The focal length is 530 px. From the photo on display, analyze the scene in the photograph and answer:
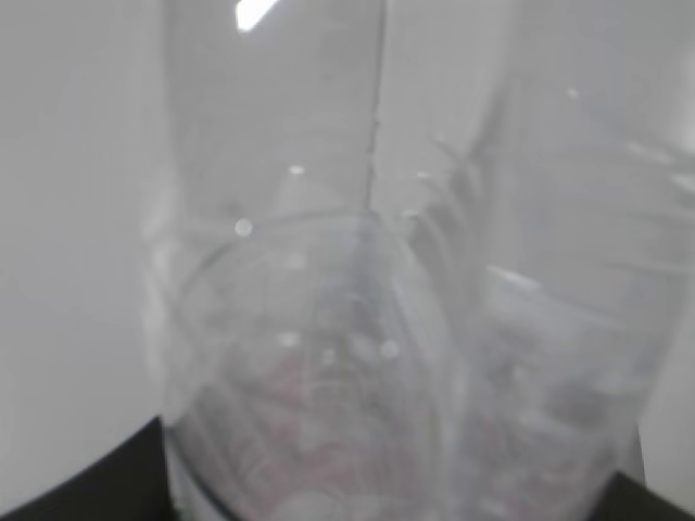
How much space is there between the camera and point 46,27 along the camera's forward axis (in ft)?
0.915

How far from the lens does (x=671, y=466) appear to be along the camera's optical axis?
0.787 feet

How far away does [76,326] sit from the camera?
0.266 meters

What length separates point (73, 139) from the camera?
0.276m

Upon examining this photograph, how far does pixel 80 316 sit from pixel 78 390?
0.118 ft

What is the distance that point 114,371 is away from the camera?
0.265 meters

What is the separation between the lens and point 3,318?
267 millimetres

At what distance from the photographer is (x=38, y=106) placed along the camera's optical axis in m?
0.275

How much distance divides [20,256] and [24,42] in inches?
4.35

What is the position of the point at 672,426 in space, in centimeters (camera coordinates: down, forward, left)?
(8.3, 24.8, -14.9)

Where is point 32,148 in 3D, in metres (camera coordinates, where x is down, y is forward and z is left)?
(-0.050, 0.273, 0.162)

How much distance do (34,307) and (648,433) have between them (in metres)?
0.302

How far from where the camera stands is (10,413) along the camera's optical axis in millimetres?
263

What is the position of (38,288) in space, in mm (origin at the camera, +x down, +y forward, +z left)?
(21, 268, 155)

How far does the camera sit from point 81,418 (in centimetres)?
26.3
